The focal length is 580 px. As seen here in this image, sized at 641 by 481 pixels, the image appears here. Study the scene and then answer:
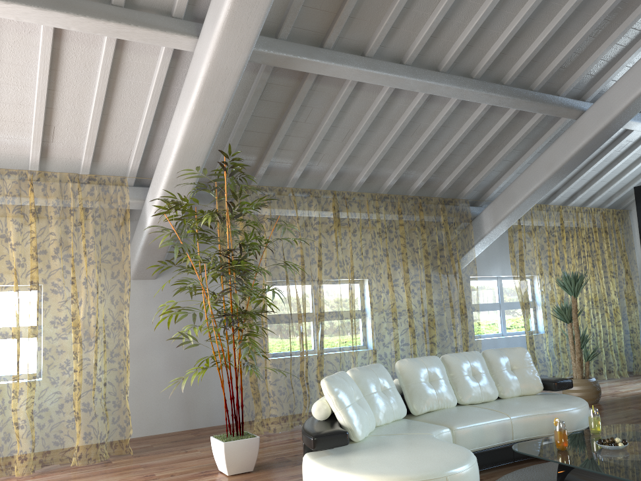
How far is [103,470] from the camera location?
4844 millimetres

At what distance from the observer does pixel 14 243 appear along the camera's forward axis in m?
11.5

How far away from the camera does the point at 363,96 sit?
5681 mm

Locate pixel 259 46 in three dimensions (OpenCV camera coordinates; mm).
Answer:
(-477, -1516, 4567)

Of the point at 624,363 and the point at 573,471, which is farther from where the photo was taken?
the point at 624,363

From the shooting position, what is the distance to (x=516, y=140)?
22.8 feet

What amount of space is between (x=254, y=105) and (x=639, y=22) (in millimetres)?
3951

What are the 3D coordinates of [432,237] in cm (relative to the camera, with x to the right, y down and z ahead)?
(241, -6, 1260)

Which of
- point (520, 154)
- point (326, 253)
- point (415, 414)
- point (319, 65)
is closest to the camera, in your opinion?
point (415, 414)

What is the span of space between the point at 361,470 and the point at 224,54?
2852 millimetres

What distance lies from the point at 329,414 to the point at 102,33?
3.01 m

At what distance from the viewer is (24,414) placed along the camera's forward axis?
10.7 metres

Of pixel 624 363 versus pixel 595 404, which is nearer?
pixel 595 404

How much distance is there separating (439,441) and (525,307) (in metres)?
15.2

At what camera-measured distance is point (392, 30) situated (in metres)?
5.08

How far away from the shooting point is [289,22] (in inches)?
183

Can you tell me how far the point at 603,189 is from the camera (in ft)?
28.7

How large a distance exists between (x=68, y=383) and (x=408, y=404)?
28.5 ft

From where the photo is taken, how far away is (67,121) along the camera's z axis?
4.98 meters

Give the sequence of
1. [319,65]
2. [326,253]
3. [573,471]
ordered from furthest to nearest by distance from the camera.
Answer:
[326,253], [319,65], [573,471]

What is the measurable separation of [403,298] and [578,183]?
4433 millimetres

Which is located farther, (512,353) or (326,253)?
(326,253)

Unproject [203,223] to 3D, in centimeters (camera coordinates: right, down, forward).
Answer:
(-94, -14, 472)
